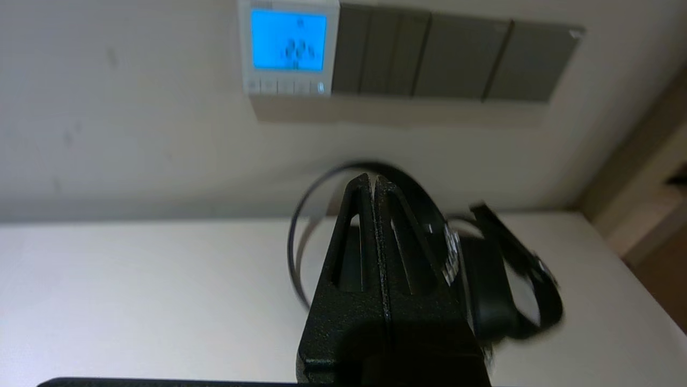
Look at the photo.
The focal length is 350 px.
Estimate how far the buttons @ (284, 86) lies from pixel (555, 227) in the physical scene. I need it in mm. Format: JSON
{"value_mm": 429}
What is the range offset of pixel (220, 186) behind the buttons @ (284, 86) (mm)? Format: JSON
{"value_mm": 95}
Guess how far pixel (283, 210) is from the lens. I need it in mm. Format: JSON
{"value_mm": 477}
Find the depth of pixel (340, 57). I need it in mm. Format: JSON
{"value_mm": 332}
